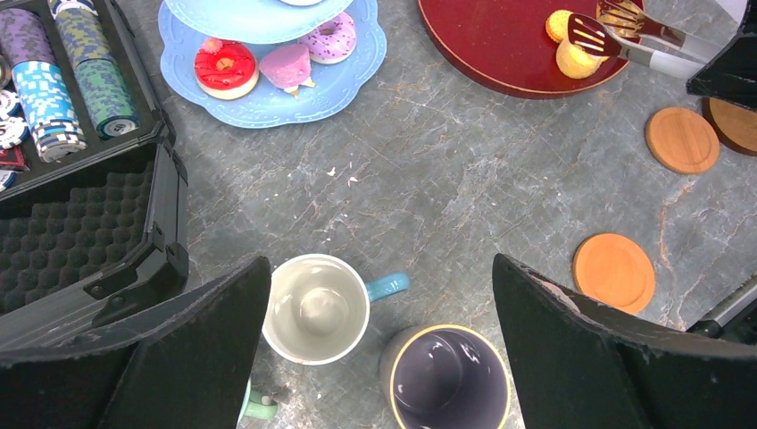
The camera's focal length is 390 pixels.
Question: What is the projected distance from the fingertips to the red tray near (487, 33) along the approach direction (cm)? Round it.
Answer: Approx. 41 centimeters.

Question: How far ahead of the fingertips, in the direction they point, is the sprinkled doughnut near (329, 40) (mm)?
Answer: Approx. 347 millimeters.

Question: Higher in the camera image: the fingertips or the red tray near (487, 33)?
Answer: The red tray near (487, 33).

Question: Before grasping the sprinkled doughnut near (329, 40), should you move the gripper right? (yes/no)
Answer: No.

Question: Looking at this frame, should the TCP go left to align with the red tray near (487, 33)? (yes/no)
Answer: No.

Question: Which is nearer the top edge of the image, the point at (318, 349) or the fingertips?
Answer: The fingertips.

